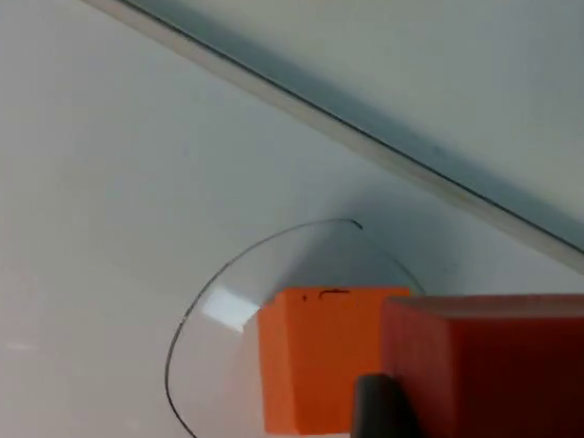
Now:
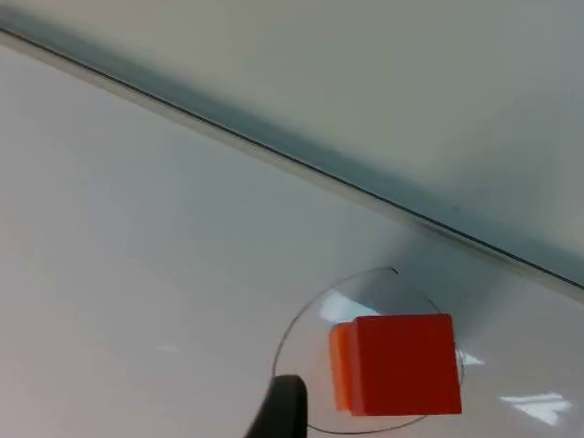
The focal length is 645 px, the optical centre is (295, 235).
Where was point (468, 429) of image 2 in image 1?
out of view
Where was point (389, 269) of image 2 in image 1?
[350, 221]
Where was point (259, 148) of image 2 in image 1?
[169, 32]
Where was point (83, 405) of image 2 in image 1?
out of view
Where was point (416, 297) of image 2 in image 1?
[387, 262]
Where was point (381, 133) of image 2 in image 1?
[343, 35]
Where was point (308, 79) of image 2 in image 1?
out of view
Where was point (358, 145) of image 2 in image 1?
[312, 48]
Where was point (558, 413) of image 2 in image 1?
hidden
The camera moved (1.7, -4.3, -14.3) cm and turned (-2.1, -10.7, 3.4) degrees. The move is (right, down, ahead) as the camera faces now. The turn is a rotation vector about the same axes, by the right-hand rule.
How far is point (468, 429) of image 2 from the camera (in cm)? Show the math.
Match in image 1: out of view, so can't triangulate
Estimated depth ≈ 41.1 cm
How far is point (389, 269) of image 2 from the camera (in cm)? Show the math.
Match in image 1: (350, 221)
Lens distortion: small
Without the rotation = (350, 221) rotated by (2.1, 10.7, -3.4) degrees = (473, 189)
Shift in x = 473 − 389 = 84 px
Pixels from centre = 473 − 295 = 178 px
Depth = (focal length × move right − pixels from centre × move ahead) ÷ shift = (645 × 1.7 − 178 × (-14.3)) ÷ 84 = (1096.5 − (-2545.4)) ÷ 84 = 3641.9 ÷ 84 = 43.4 cm
